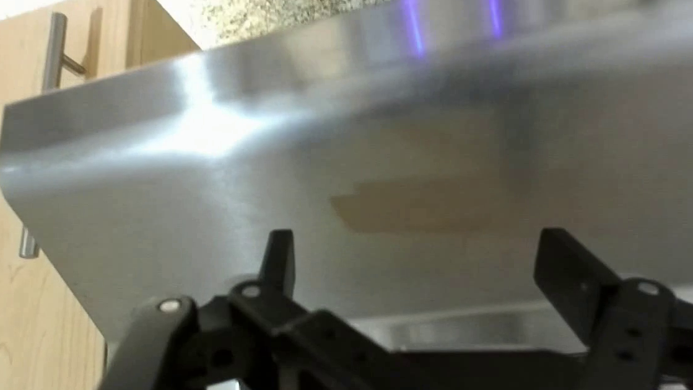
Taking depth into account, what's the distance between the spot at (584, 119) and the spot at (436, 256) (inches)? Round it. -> around 3 inches
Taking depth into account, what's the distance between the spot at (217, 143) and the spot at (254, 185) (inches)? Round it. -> around 1 inch
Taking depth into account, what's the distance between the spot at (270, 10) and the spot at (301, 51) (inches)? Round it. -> around 25 inches
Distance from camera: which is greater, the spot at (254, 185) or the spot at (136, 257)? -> the spot at (136, 257)
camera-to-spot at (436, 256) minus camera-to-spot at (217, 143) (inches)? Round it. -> around 2 inches
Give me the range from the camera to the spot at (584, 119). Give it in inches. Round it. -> around 6 inches
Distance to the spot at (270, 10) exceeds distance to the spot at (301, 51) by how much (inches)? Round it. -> around 23 inches
